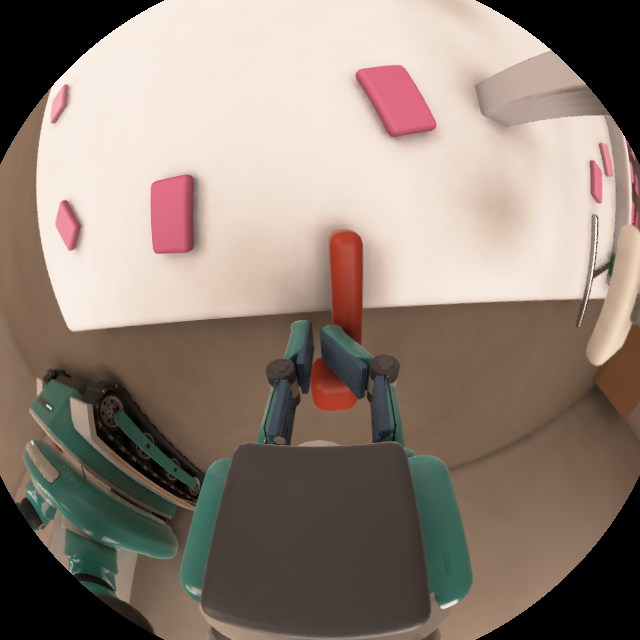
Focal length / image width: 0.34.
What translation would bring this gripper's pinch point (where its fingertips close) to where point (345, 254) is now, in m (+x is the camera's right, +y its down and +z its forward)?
(0.009, -0.053, -0.022)

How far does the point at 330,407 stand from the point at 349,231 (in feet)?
0.425

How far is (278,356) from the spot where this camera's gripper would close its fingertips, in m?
0.148

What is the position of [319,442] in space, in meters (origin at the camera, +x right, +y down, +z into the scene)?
(0.000, 0.023, 0.036)

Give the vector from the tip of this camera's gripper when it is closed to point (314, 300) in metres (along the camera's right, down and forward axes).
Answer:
(-0.009, -0.032, 0.030)

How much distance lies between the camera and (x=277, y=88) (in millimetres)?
84

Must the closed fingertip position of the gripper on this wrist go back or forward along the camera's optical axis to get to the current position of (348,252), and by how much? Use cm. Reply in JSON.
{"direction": "back", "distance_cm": 2.2}

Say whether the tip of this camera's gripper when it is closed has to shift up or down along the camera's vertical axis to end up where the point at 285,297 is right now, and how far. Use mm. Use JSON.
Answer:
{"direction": "up", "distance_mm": 35}

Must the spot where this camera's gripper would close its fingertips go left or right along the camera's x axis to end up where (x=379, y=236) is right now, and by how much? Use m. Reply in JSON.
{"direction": "right", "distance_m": 0.038}

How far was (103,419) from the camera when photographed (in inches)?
9.81

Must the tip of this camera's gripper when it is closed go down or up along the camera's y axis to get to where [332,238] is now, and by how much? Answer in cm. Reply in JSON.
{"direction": "up", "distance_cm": 6.3}

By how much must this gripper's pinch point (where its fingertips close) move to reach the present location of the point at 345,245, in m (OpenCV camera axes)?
(0.009, -0.058, -0.024)

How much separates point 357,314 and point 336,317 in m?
0.014

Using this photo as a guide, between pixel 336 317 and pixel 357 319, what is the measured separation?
13 millimetres

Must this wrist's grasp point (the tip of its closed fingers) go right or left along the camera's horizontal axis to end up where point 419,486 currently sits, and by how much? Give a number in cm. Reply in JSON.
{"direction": "right", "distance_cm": 2.0}

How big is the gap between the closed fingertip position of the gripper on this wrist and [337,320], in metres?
0.018

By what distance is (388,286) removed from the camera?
0.160 meters

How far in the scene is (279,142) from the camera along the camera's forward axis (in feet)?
0.351

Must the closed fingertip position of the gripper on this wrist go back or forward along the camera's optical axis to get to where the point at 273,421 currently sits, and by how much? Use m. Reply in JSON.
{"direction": "back", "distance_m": 0.060}

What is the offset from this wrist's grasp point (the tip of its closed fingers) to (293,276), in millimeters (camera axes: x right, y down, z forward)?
(-24, -49, 20)
